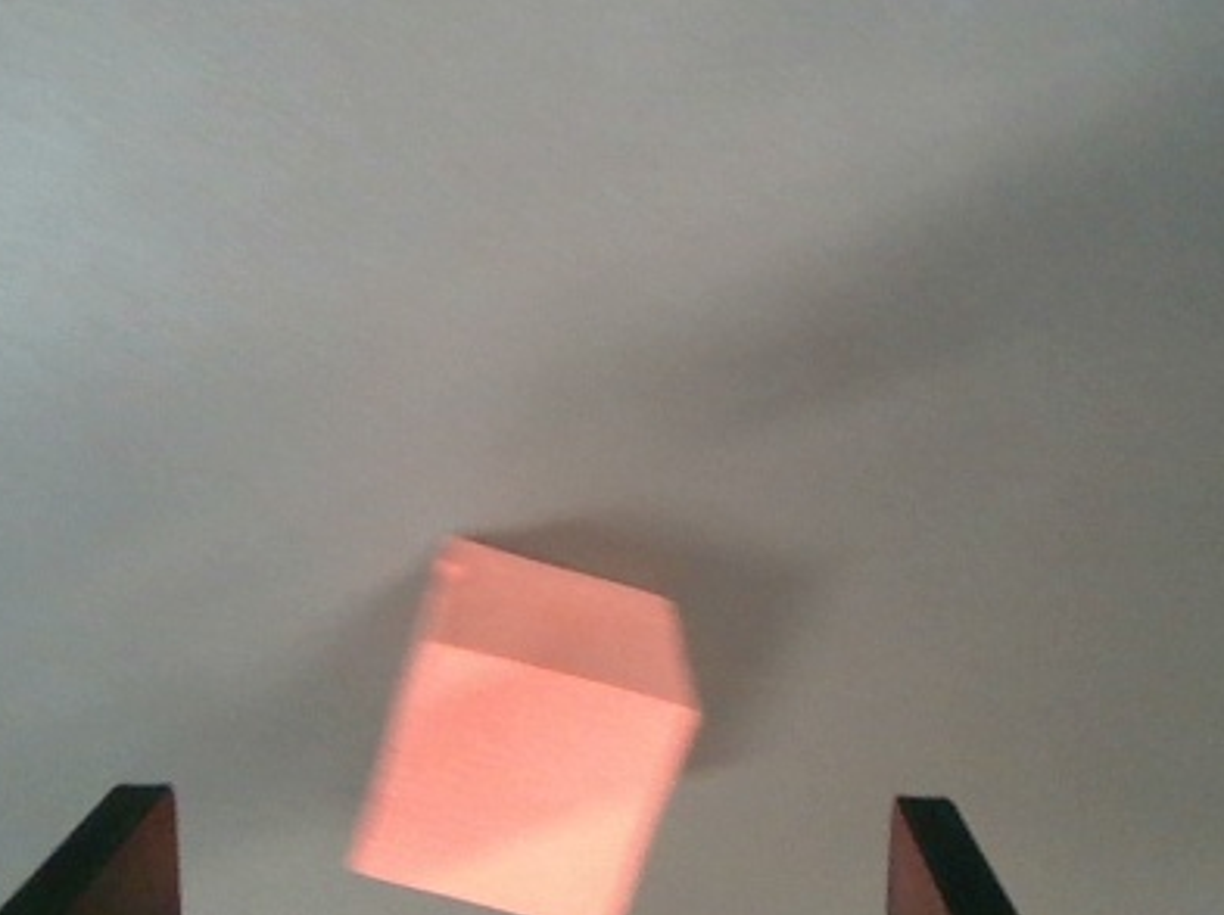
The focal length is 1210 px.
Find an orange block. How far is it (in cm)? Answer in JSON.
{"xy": [531, 739], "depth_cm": 25.4}
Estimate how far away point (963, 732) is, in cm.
32.6
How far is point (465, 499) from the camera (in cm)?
30.5
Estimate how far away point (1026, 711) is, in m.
0.325
